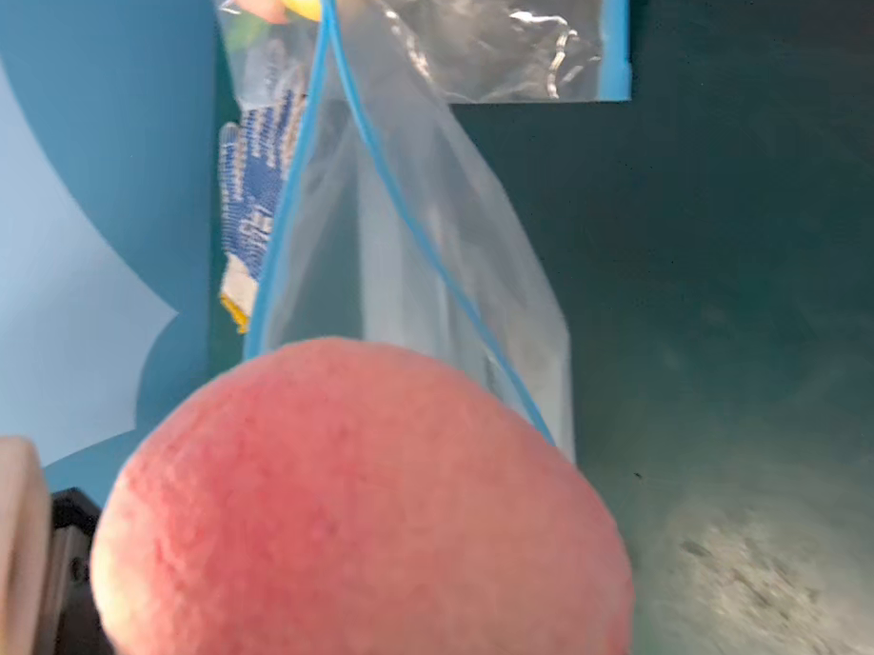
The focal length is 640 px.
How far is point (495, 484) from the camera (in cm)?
7.8
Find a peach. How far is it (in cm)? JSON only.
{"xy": [365, 594], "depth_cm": 7.1}
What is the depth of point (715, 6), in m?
0.227
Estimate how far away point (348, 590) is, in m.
0.071
